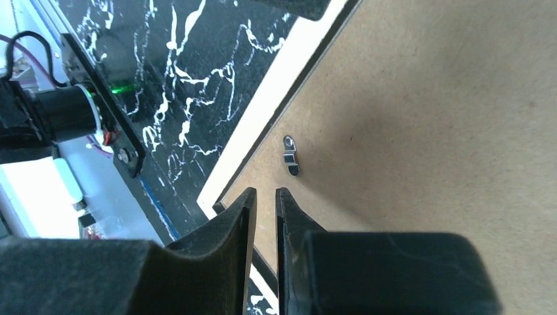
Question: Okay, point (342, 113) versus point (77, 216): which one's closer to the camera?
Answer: I'd say point (342, 113).

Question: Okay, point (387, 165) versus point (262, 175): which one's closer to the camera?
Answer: I'd say point (387, 165).

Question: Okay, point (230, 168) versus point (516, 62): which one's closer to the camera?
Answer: I'd say point (516, 62).

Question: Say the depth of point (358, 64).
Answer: 0.117 m from the camera.

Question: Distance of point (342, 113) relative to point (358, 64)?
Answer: The distance is about 0.023 m.

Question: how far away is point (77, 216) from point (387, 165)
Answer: Somewhere around 0.835 m.

